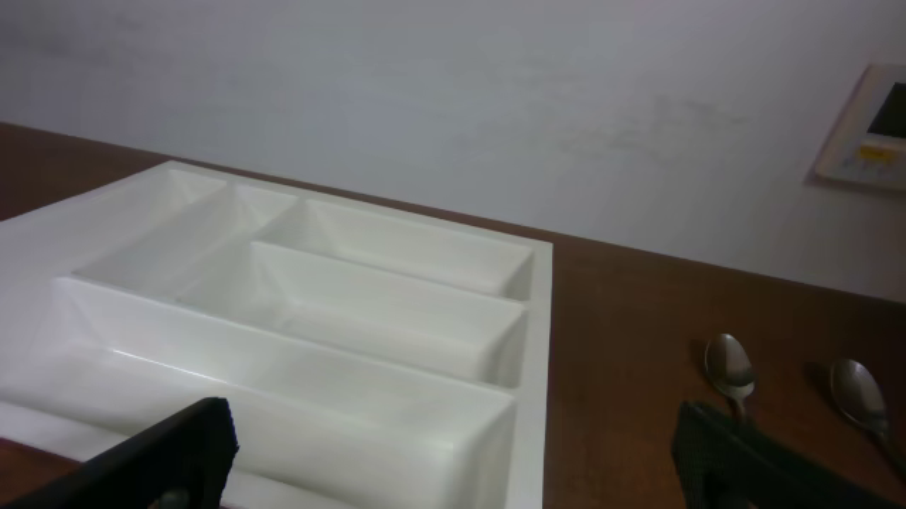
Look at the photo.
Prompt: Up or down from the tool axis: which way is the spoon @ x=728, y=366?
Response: down

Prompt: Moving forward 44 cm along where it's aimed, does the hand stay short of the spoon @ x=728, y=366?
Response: nope

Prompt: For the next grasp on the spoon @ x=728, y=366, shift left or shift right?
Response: right

